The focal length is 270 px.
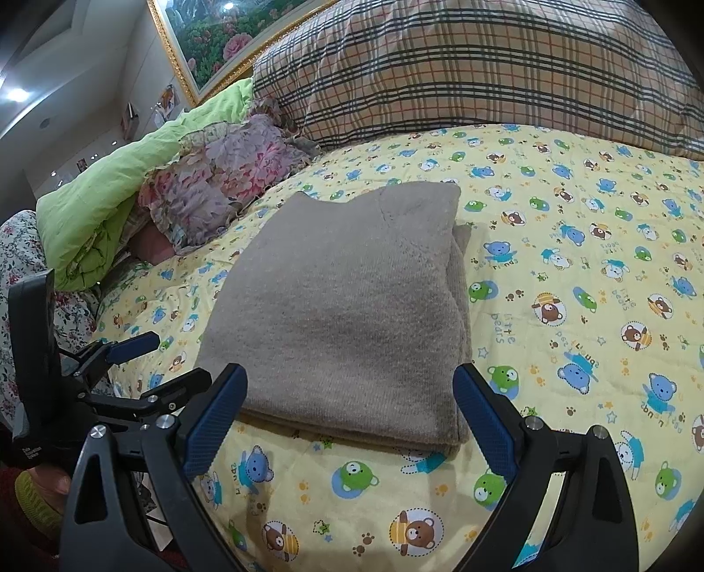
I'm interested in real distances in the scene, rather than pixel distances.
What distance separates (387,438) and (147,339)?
0.579 feet

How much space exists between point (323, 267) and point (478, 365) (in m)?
0.132

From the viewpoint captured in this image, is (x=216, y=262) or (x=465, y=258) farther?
(x=216, y=262)

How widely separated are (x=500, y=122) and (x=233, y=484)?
0.614 metres

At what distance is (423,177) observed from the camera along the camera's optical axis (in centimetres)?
36.3

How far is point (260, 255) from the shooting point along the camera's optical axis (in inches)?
10.01

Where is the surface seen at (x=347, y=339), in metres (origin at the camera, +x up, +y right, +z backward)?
(-0.030, -0.001, -0.166)

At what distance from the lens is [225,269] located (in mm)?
399

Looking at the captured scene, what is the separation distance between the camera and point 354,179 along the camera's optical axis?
426mm

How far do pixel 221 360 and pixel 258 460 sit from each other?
8.4 centimetres

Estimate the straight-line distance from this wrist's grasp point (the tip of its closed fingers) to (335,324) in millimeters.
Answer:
47

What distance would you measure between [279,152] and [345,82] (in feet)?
0.771

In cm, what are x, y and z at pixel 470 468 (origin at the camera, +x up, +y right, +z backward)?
(-10.0, 6.8, -11.8)

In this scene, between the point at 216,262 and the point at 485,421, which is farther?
the point at 216,262

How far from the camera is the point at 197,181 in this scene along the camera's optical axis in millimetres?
490

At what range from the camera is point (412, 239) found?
186 millimetres

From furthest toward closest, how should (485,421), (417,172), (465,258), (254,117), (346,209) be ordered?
1. (254,117)
2. (417,172)
3. (346,209)
4. (465,258)
5. (485,421)

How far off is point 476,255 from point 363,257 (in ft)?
0.391

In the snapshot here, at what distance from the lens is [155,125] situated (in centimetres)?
131.4

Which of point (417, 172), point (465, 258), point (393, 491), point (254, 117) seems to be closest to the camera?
point (393, 491)

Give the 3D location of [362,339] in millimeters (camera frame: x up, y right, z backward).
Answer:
(-29, 7, -162)

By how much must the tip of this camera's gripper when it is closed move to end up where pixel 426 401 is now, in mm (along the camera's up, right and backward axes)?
(-23, 40, -4)

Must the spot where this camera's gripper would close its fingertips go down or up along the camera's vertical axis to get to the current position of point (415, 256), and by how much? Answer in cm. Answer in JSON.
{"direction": "up", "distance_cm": 5.9}

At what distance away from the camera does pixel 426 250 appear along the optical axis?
0.568ft

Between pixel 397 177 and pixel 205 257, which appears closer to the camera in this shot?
pixel 397 177

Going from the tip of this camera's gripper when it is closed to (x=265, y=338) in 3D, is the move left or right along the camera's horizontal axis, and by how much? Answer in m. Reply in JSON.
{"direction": "left", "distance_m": 0.063}

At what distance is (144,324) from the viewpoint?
0.355 m
